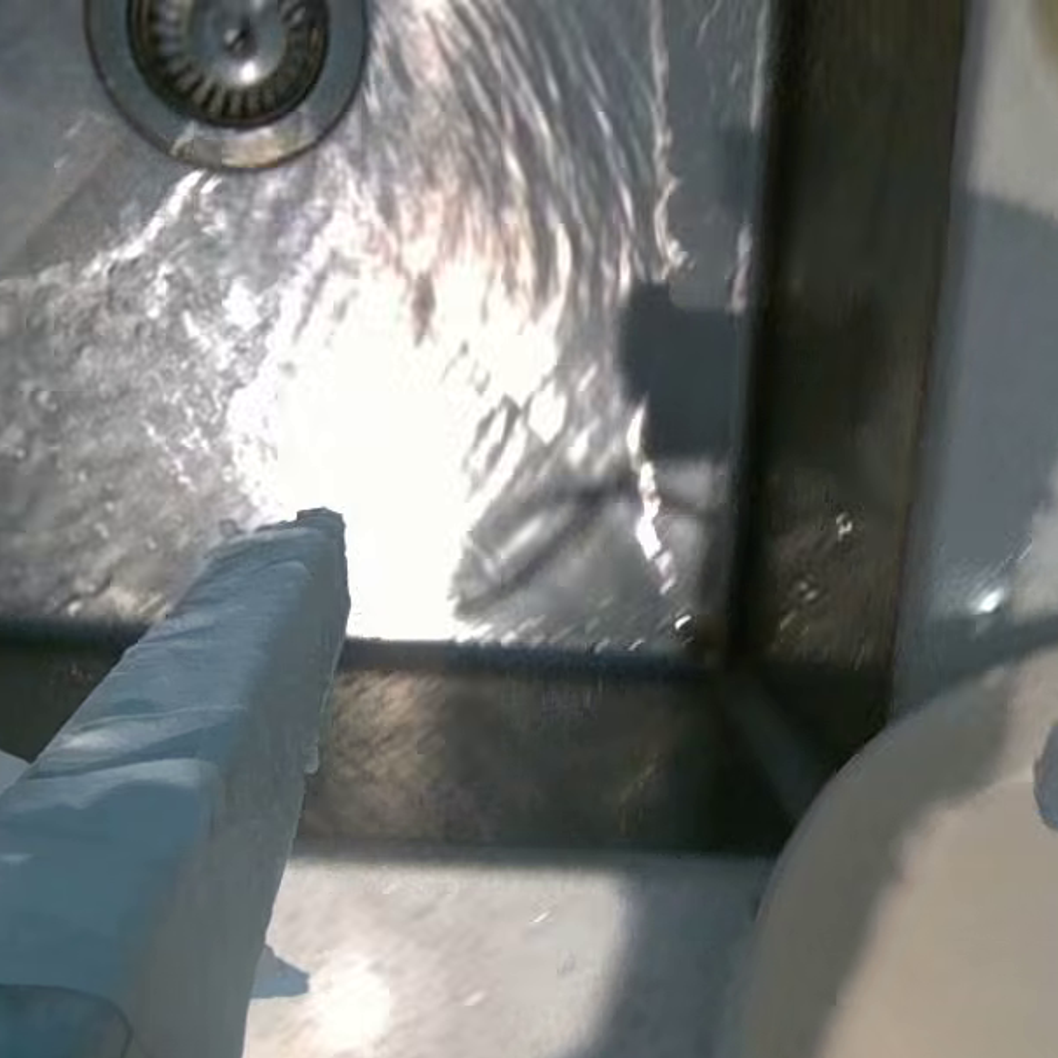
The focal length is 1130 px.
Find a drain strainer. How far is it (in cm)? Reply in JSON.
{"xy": [229, 72], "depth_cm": 47.6}
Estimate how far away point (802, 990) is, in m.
0.327
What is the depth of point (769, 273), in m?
0.483
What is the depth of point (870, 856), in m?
0.328
